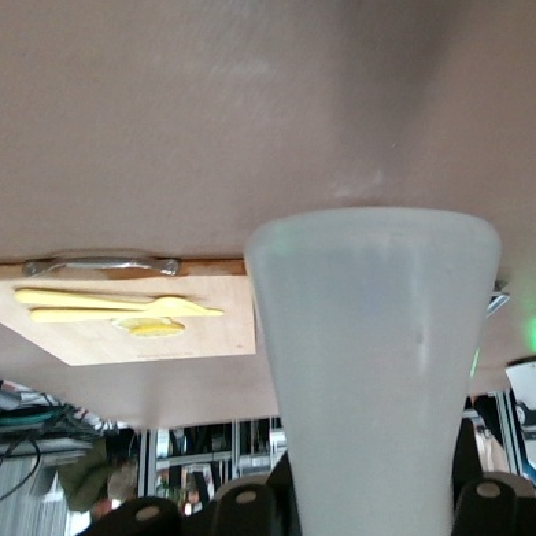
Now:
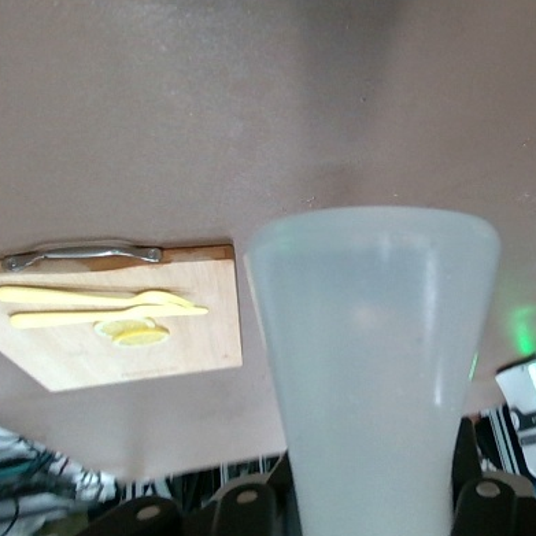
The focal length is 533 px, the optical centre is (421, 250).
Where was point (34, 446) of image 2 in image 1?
[56, 399]
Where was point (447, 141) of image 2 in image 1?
[478, 183]
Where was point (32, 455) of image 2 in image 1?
[54, 405]
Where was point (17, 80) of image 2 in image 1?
[35, 120]
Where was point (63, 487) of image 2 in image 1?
[82, 433]
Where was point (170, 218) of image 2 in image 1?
[189, 236]
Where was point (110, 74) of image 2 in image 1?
[130, 118]
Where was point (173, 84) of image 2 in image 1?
[195, 127]
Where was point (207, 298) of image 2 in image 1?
[223, 303]
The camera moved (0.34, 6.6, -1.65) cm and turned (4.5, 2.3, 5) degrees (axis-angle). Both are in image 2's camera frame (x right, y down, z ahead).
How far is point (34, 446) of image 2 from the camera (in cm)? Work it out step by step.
Match in image 1: (56, 399)
Lens distortion: too large to triangulate
Depth by eye ≈ 95.2 cm
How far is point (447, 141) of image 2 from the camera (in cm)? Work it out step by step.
Match in image 1: (478, 183)
Lens distortion: small
Without the rotation = (478, 183) rotated by (-4.5, -2.3, -5) degrees = (452, 222)
Disparity in y = 222 - 141 = 81 px
Pixels from centre = 222 - 250 = -28 px
Depth = (focal length * move down - pixels from centre * move ahead) / disparity = (533 * 6.6 - (-28) * (-1.65)) / 81 = (3517.8 - 46.2) / 81 = 3471.6 / 81 = 42.9 cm
